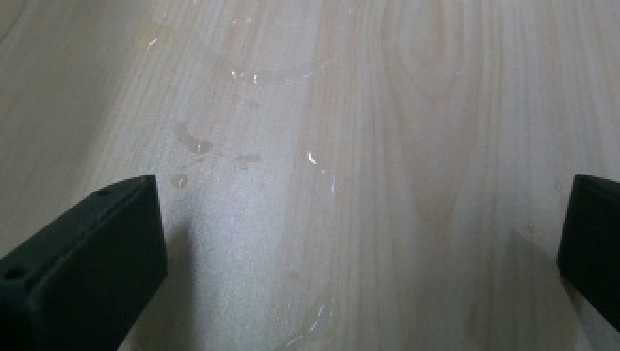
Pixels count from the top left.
the depth at point (147, 327)? Answer: From the lens, point (147, 327) is about 9.1 centimetres away.
What is the true 3D distance from point (172, 59) to point (304, 223)? Answer: Measured point to point, point (172, 59) and point (304, 223) are 6.6 centimetres apart.
Find the depth of point (494, 176). Answer: The camera's distance to point (494, 176) comes out to 10.5 centimetres.
